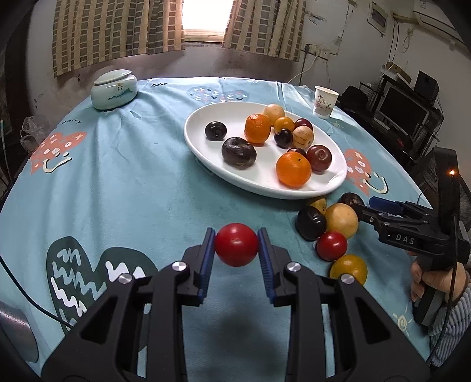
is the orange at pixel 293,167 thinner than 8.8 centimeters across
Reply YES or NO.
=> YES
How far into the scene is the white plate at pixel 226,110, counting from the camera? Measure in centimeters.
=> About 32.3 centimeters from the camera.
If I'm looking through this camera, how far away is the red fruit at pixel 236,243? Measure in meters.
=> It's about 0.108 meters away.
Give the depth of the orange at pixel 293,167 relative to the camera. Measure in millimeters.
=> 203 millimeters from the camera.
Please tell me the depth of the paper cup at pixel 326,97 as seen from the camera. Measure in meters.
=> Roughly 0.400 meters.
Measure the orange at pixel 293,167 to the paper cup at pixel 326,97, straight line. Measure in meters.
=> It comes to 0.343 meters.
